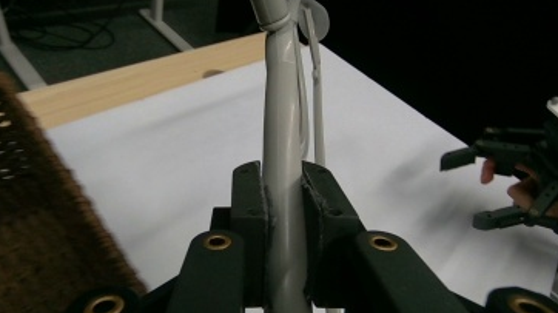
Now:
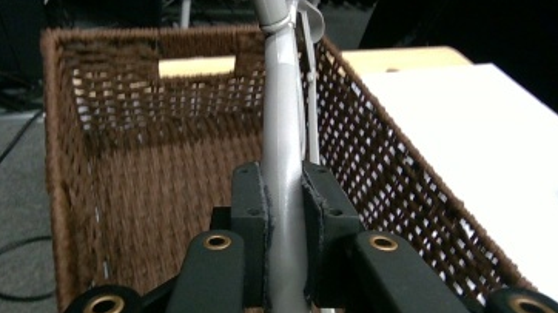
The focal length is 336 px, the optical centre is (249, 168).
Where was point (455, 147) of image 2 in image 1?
hidden
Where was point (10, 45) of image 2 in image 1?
out of view
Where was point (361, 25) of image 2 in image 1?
[216, 6]
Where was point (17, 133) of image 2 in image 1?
out of view
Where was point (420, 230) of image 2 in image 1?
out of view
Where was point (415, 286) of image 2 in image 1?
on the gripper
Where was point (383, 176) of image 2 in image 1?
hidden
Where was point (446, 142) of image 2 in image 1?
hidden
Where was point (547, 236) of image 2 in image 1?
hidden
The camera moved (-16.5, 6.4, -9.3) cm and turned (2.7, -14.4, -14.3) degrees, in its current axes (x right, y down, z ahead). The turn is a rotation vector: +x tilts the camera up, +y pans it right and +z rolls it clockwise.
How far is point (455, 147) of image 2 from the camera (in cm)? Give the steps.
Same point in image 1: hidden, so can't triangulate
Depth ≈ 50.3 cm
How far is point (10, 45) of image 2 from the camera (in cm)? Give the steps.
Same point in image 1: out of view, so can't triangulate
Depth ≈ 118.3 cm
